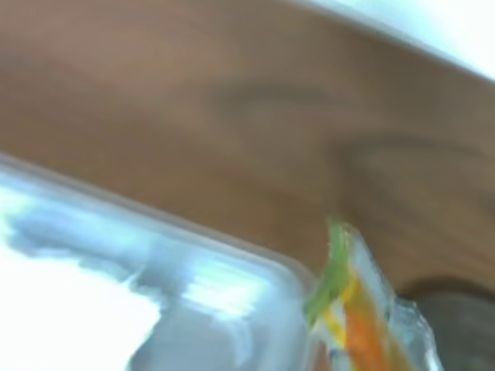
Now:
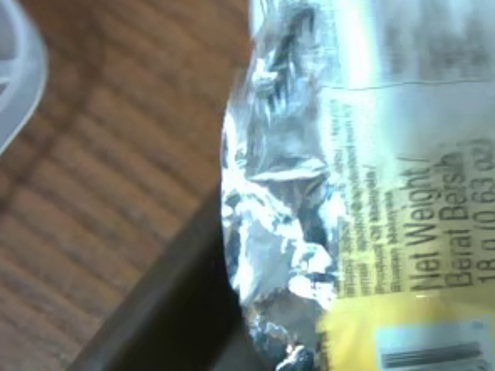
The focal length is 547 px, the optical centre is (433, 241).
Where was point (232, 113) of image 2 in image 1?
[390, 326]
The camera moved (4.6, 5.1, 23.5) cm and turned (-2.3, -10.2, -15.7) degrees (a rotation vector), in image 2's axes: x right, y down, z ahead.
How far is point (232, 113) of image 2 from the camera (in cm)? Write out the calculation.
Same point in image 1: (390, 326)
Lens distortion: small
Corrected for the turn = (390, 326) rotated by (2.3, 10.2, 15.7) degrees = (468, 302)
Parallax in x = 468 - 232 = 236 px
Pixels from centre = 468 - 433 = 35 px
Depth = (focal length * move right - pixels from centre * move ahead) / parallax = (547 * 4.6 - 35 * 23.5) / 236 = (2516.2 - 822.5) / 236 = 1693.7 / 236 = 7.2 cm
